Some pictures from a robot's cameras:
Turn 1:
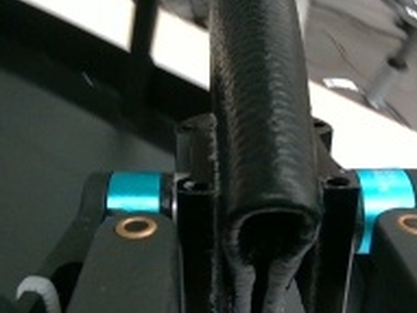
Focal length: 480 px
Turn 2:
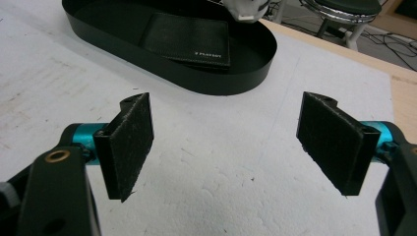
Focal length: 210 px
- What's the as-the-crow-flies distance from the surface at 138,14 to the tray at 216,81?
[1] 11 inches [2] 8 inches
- 2
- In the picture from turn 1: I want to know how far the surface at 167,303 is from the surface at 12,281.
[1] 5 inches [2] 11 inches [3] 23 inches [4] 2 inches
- 1
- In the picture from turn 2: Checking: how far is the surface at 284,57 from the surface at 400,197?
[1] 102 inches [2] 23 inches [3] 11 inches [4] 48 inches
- 3
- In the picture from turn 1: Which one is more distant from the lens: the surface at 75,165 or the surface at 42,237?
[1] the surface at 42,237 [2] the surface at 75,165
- 2
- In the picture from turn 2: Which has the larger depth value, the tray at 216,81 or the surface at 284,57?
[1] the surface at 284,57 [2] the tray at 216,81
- 1
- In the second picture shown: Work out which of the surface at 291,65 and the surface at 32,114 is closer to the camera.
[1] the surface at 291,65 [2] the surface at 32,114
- 2
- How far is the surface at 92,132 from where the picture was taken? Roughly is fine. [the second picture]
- 3 inches.
